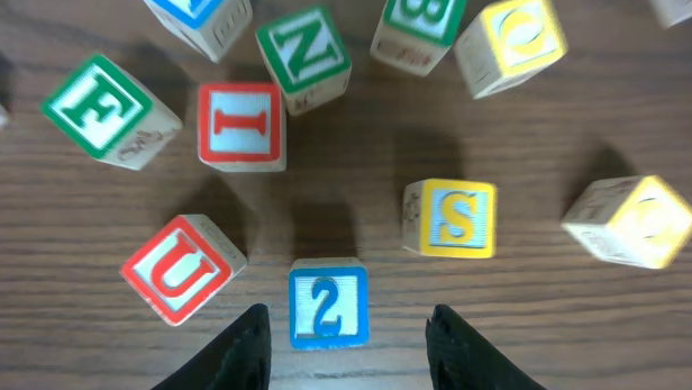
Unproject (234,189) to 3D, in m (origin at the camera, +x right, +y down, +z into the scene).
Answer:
(-0.051, -0.003, 0.165)

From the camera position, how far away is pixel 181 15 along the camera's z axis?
0.450ft

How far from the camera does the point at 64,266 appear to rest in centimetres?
15.7

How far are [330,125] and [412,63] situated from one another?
0.047 m

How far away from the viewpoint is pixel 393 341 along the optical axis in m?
0.168

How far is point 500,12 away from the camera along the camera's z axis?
148mm

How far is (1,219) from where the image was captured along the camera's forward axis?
0.512 feet

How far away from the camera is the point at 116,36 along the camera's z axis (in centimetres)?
16.4

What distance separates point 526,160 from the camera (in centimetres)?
17.9

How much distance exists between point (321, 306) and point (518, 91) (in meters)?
0.139

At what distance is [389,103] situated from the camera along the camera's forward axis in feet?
0.570

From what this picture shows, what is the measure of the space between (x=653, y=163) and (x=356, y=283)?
16.8cm

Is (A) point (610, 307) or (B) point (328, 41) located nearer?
(B) point (328, 41)

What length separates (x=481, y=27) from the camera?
5.87 inches

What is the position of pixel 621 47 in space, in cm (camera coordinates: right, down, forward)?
(14.2, -7.6, 18.7)

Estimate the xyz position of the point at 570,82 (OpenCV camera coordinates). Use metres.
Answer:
(0.113, -0.057, 0.183)

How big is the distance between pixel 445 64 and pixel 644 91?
0.107m

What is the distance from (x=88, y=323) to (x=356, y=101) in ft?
0.507

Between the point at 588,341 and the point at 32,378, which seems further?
the point at 588,341

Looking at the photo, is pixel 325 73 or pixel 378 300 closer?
pixel 325 73

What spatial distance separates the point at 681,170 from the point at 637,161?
0.025 m
